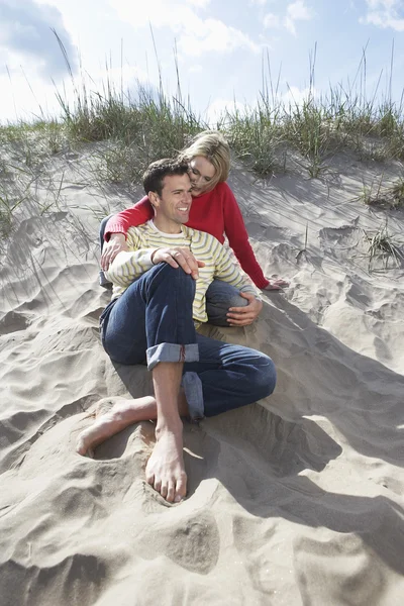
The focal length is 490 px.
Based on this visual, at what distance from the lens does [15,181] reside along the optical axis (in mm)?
4945

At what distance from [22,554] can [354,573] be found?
907 millimetres

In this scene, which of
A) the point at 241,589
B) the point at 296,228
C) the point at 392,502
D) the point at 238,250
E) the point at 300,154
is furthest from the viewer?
the point at 300,154

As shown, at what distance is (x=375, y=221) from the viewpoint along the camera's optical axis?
14.3ft

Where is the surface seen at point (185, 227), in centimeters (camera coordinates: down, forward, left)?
(-39, 257, 9)

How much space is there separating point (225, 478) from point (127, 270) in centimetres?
93

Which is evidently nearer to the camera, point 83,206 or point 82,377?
point 82,377

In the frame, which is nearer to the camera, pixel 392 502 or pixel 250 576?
pixel 250 576

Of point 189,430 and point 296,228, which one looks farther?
point 296,228

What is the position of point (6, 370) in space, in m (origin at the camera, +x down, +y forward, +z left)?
(0.35, 2.58, 1.03)

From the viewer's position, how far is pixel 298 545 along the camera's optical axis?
135 centimetres

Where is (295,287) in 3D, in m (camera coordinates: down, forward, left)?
(-0.11, 3.54, -0.67)

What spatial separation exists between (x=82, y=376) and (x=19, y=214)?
259cm

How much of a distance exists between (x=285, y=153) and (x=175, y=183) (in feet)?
10.1

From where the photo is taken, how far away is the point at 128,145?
5.18 meters

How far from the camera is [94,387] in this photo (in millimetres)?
2314

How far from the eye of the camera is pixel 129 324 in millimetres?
2068

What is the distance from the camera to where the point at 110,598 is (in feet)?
4.04

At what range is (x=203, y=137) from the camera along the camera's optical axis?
2.62 metres

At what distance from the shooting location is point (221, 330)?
2.74m

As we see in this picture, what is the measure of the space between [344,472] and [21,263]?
3.01 metres

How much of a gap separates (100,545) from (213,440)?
2.09ft

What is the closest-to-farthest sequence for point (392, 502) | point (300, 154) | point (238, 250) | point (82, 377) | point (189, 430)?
1. point (392, 502)
2. point (189, 430)
3. point (82, 377)
4. point (238, 250)
5. point (300, 154)
